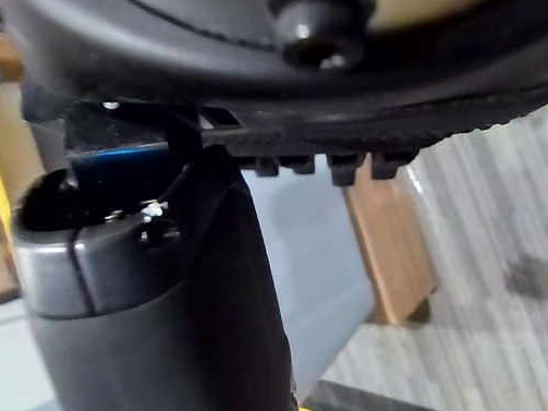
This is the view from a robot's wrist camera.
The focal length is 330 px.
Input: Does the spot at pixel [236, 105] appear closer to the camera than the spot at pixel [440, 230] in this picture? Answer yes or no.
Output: Yes
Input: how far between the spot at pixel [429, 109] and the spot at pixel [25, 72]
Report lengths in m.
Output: About 0.081 m
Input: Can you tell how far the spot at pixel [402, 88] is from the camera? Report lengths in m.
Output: About 0.059 m
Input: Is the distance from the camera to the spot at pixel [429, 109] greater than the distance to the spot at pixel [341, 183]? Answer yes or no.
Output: No
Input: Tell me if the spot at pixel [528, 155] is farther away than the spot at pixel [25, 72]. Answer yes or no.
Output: Yes
